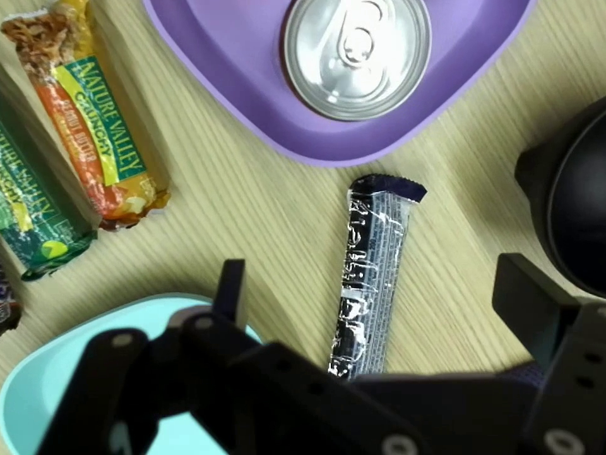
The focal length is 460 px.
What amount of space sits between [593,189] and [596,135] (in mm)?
35

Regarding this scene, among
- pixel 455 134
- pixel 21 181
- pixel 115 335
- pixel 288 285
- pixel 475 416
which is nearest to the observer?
pixel 475 416

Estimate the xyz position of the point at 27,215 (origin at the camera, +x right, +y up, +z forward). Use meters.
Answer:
(-0.158, 0.007, 0.258)

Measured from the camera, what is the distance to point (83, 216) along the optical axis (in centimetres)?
28.5

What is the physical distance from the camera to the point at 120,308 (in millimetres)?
279

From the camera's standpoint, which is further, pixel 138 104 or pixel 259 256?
pixel 259 256

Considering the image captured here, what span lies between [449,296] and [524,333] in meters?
0.189

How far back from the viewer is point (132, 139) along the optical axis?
252 millimetres

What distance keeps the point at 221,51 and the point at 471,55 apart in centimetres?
14.1

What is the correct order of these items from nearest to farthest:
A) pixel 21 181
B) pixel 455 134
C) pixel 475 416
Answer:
pixel 475 416
pixel 21 181
pixel 455 134

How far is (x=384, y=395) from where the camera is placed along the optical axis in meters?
0.089

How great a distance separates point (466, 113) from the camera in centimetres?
28.9

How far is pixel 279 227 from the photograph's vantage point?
0.300 m

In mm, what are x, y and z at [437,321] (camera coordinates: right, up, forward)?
(95, -67, 334)

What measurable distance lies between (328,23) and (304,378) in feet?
0.424

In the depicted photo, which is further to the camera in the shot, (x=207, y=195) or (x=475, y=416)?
(x=207, y=195)

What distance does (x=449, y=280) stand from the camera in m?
0.324

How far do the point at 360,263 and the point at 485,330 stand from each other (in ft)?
0.389

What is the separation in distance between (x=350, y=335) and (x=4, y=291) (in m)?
0.222

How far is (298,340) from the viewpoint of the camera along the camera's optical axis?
1.076 ft

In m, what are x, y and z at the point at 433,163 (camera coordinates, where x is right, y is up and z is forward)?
(0.083, 0.041, 0.297)

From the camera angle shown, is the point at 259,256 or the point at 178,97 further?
the point at 259,256

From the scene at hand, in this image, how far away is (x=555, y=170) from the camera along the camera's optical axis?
242 millimetres
